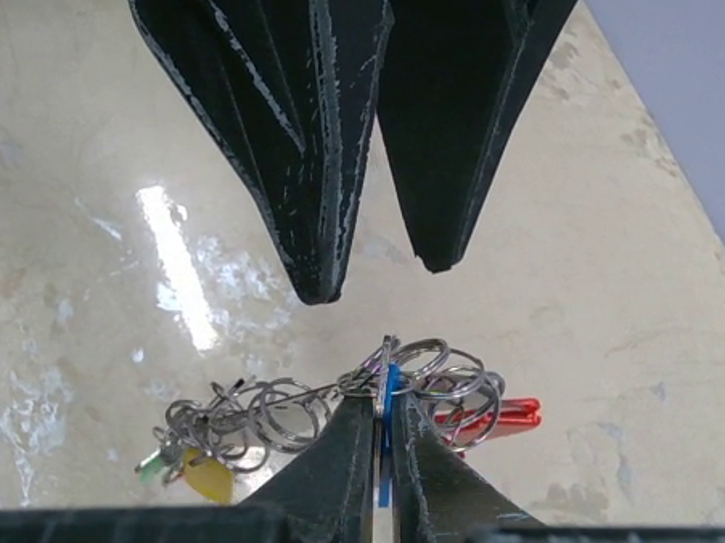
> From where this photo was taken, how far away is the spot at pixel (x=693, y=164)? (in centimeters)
68.7
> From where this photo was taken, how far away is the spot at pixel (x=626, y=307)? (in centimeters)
59.5
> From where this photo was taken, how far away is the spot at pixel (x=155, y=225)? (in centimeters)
49.5
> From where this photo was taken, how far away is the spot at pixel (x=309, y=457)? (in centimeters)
9.8
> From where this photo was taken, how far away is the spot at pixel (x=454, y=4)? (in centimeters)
14.7
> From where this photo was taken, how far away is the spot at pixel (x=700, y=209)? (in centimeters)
67.9
